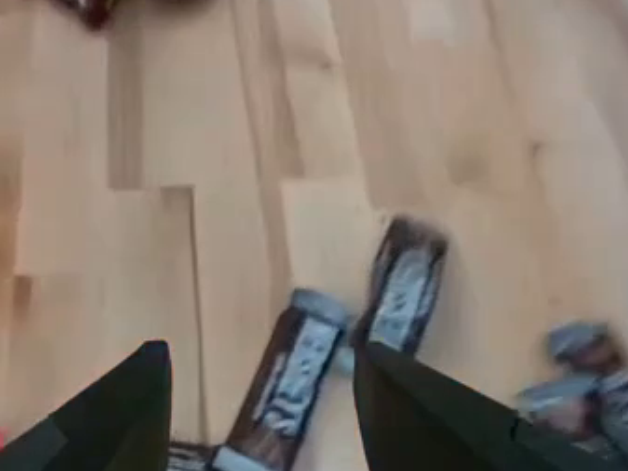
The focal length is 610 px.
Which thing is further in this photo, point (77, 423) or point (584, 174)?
point (584, 174)

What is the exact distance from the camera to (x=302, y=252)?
0.29 meters

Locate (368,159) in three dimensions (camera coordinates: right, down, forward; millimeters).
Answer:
(26, -39, 323)

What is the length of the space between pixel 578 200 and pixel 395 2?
0.15 metres

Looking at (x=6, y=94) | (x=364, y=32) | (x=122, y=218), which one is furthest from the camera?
(x=364, y=32)

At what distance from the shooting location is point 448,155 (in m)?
0.33

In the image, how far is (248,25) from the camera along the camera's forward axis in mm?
356

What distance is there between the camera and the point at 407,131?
335mm

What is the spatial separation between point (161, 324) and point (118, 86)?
0.14 metres

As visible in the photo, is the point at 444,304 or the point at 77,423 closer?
the point at 77,423

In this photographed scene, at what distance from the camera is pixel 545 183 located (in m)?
0.33

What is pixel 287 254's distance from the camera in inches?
11.48

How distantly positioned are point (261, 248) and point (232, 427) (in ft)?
0.28

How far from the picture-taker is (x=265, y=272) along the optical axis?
285mm

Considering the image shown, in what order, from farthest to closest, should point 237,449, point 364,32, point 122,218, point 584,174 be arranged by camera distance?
1. point 364,32
2. point 584,174
3. point 122,218
4. point 237,449

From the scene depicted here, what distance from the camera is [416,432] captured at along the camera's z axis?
0.08 meters

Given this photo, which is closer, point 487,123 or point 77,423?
point 77,423

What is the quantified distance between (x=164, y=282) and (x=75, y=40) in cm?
16.2

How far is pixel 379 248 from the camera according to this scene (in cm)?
29.9

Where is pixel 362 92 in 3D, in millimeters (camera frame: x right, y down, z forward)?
(25, -78, 344)

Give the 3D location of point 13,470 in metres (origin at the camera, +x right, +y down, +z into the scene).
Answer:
(-0.031, 0.024, 0.056)

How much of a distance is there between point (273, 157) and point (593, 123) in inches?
6.83

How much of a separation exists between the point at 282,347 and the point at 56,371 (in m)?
0.10
